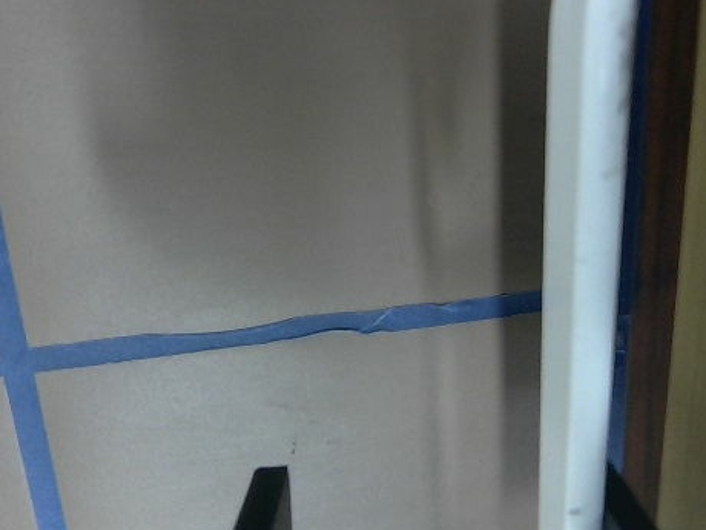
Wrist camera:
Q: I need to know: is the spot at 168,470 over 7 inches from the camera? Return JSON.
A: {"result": true}
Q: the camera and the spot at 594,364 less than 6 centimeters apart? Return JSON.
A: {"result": false}
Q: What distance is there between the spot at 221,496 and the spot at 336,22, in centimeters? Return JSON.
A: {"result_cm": 19}
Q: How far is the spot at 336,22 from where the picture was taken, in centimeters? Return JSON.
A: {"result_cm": 24}
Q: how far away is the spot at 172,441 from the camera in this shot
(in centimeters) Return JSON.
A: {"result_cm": 28}
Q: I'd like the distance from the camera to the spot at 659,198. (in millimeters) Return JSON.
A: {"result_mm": 174}
